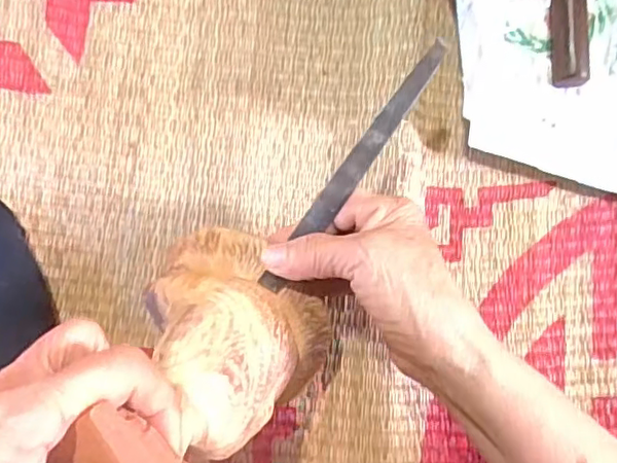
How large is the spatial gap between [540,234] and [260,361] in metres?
0.208

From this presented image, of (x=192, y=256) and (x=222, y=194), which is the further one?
(x=222, y=194)

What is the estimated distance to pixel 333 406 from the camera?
408 millimetres

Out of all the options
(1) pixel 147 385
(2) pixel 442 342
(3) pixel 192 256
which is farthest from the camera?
(3) pixel 192 256

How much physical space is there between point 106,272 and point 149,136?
94 mm

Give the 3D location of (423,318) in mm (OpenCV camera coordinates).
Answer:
(55, 41, 301)

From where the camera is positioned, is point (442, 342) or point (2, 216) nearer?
point (442, 342)

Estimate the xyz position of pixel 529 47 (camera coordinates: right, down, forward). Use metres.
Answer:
(0.144, -0.120, 0.409)

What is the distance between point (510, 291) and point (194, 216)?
21.2cm

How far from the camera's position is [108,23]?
16.90 inches

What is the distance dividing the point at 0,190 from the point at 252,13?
7.93 inches

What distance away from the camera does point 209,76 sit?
1.391 feet

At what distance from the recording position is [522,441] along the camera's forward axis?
28.7 centimetres

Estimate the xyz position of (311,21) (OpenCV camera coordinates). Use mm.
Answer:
(2, -141, 426)

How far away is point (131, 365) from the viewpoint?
0.743 ft

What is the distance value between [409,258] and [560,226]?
0.154 m

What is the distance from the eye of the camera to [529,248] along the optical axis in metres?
0.410

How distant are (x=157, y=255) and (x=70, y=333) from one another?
172mm

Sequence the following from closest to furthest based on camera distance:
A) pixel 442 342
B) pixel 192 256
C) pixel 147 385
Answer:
pixel 147 385 → pixel 442 342 → pixel 192 256

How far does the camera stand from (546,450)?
11.07 inches

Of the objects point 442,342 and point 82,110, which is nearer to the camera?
point 442,342

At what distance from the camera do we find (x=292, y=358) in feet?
1.118

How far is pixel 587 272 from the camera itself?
1.337 ft
